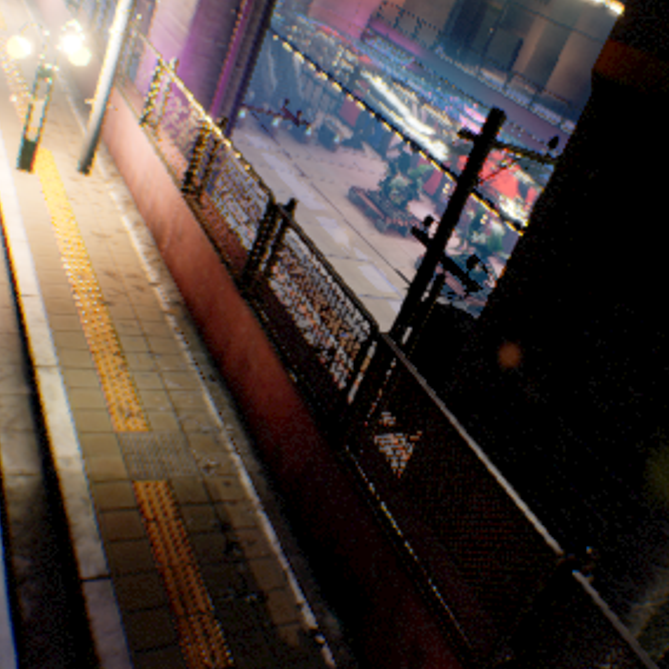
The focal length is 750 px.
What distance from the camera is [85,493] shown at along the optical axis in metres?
6.89

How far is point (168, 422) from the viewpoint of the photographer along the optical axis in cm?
807

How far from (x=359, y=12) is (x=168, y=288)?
146ft

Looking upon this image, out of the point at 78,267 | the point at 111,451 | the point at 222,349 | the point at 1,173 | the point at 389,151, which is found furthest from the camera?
the point at 389,151

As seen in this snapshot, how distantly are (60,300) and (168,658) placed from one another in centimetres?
490

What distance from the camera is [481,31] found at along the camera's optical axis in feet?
180

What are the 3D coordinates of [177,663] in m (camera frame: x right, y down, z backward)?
(-1.10, 2.35, -5.80)

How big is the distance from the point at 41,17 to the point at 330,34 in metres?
16.5

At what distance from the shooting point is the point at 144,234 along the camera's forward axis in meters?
11.6

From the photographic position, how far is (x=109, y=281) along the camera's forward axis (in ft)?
33.0

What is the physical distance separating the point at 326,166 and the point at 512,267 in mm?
34721

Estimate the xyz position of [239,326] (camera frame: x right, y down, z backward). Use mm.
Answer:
(-1041, -134, -8756)

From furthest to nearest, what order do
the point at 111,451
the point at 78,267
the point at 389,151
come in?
the point at 389,151
the point at 78,267
the point at 111,451

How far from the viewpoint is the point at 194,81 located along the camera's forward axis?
16.3 m

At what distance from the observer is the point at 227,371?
8925mm

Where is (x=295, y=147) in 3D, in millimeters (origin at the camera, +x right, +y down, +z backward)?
(-2007, -10616, -41926)

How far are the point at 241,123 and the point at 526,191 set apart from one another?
15973mm

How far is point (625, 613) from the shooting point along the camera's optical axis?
6236 mm

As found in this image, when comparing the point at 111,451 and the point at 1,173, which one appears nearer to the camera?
the point at 111,451

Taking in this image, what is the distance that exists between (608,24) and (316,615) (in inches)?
2451

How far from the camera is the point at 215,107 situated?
1650 cm

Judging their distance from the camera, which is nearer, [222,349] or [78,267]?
[222,349]
